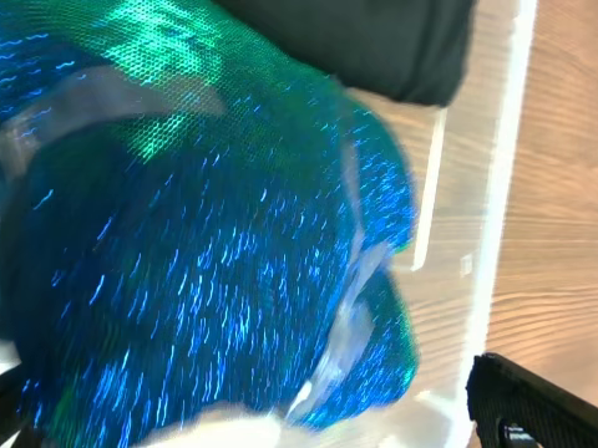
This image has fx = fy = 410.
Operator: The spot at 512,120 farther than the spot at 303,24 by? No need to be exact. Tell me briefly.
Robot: Estimated 26 centimeters.
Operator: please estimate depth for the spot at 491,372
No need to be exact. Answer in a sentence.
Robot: It's roughly 9 centimeters from the lens.
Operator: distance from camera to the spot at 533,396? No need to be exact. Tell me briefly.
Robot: 7 centimeters from the camera.
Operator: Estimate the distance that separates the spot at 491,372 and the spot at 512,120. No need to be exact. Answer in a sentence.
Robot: My estimate is 42 centimeters.
